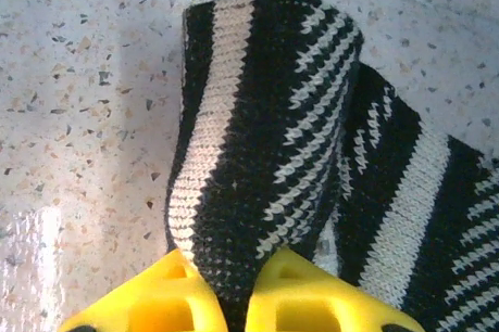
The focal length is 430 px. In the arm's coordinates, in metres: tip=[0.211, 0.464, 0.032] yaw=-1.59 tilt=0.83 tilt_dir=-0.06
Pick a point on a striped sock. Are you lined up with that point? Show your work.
Striped sock: pixel (301, 153)
Where the gripper would land if lowered straight down: (233, 279)
Error right in the image ≈ 0.012 m
Error up in the image ≈ 0.023 m
Image right, in the arm's axes = (cos(yaw), sin(yaw)) = (cos(-1.59), sin(-1.59)) = (-0.019, -1.000)
Image up, in the arm's axes = (-sin(yaw), cos(yaw)) = (1.000, -0.019)
Move = error right · image right + error up · image up = 0.012 · (-0.019, -1.000) + 0.023 · (1.000, -0.019) = (0.023, -0.012) m
Target = tip + move = (0.211, 0.464) + (0.023, -0.012) = (0.234, 0.452) m
Distance to move = √(0.023² + (-0.012)²) = 0.026 m
Lined up (within 0.02 m)? 0.026 ≥ 0.02, so no
